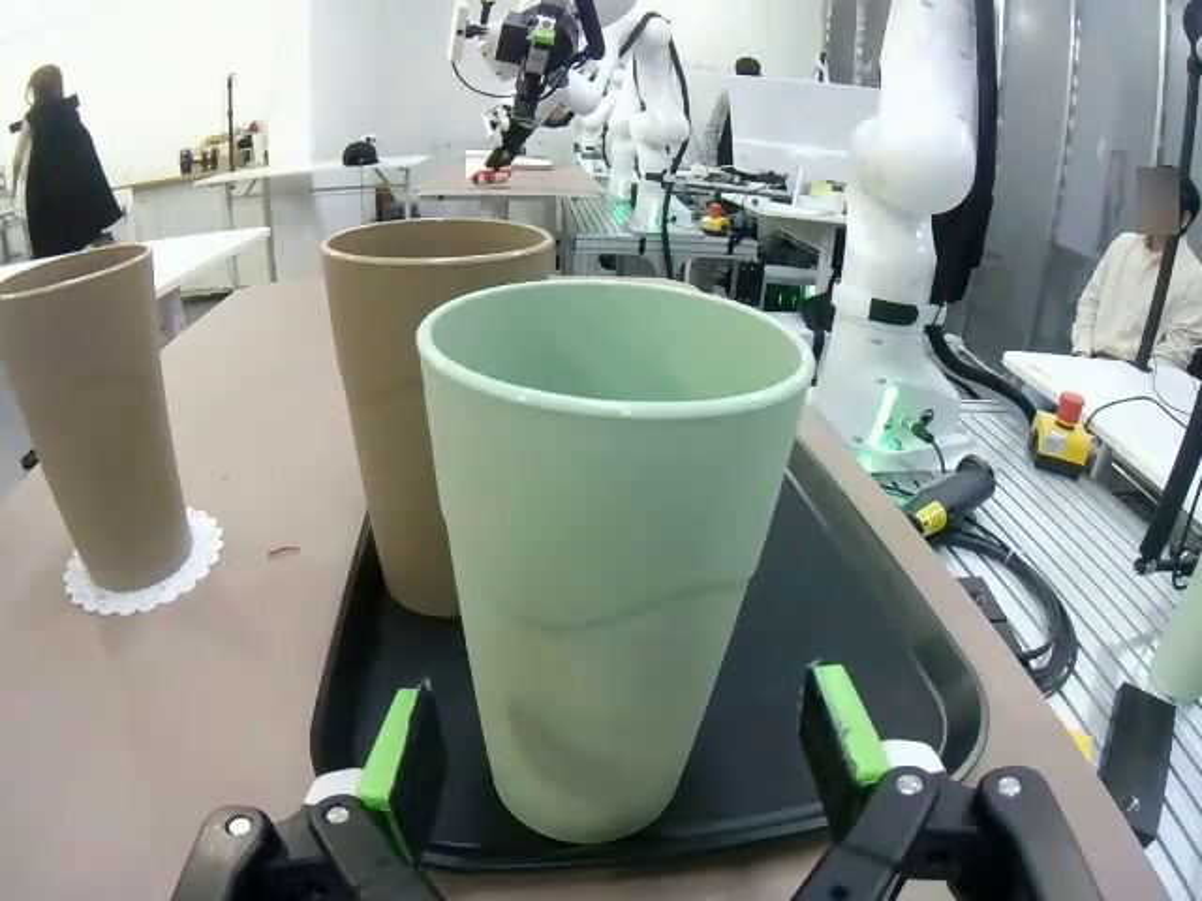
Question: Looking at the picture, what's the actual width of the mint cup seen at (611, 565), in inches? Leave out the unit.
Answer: 2.8

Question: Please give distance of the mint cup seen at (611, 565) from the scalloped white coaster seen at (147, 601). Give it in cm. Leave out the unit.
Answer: 27.1

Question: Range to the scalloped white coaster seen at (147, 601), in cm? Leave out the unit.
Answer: 27.4

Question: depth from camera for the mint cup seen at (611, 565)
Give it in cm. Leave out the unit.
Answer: 12.9

